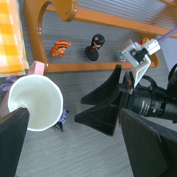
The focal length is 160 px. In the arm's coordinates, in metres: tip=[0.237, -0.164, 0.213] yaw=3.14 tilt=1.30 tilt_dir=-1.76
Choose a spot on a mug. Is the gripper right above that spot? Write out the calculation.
Mug: at (34, 102)
Going straight down, the gripper lands at: (37, 125)
Gap right in the image ≈ 0.014 m
Gap up in the image ≈ 0.051 m
Image right, in the arm's axes = (cos(yaw), sin(yaw)) = (cos(3.14), sin(3.14)) = (-1.000, 0.002)
Image up, in the arm's axes = (-sin(yaw), cos(yaw)) = (-0.002, -1.000)
Move = gap right × image right + gap up × image up = 0.014 × (-1.000, 0.002) + 0.051 × (-0.002, -1.000) = (-0.014, -0.051) m
Target = tip + move = (0.237, -0.164) + (-0.014, -0.051) = (0.223, -0.215) m
Length of the move = √((-0.014)² + (-0.051)²) = 0.053 m
Lined up (within 0.02 m)? 0.053 ≥ 0.02, so no
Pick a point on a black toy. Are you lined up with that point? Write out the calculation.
Black toy: at (95, 46)
Going straight down, the gripper lands at: (37, 125)
Gap right in the image ≈ 0.160 m
Gap up in the image ≈ 0.226 m
Image right, in the arm's axes = (cos(yaw), sin(yaw)) = (cos(3.14), sin(3.14)) = (-1.000, 0.002)
Image up, in the arm's axes = (-sin(yaw), cos(yaw)) = (-0.002, -1.000)
Move = gap right × image right + gap up × image up = 0.160 × (-1.000, 0.002) + 0.226 × (-0.002, -1.000) = (-0.160, -0.226) m
Target = tip + move = (0.237, -0.164) + (-0.160, -0.226) = (0.077, -0.390) m
Length of the move = √((-0.160)² + (-0.226)²) = 0.277 m
Lined up (within 0.02 m)? 0.277 ≥ 0.02, so no
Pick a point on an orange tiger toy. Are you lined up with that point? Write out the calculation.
Orange tiger toy: at (60, 47)
Going straight down, the gripper lands at: (37, 125)
Gap right in the image ≈ 0.050 m
Gap up in the image ≈ 0.172 m
Image right, in the arm's axes = (cos(yaw), sin(yaw)) = (cos(3.14), sin(3.14)) = (-1.000, 0.002)
Image up, in the arm's axes = (-sin(yaw), cos(yaw)) = (-0.002, -1.000)
Move = gap right × image right + gap up × image up = 0.050 × (-1.000, 0.002) + 0.172 × (-0.002, -1.000) = (-0.050, -0.172) m
Target = tip + move = (0.237, -0.164) + (-0.050, -0.172) = (0.187, -0.336) m
Length of the move = √((-0.050)² + (-0.172)²) = 0.179 m
Lined up (within 0.02 m)? 0.179 ≥ 0.02, so no
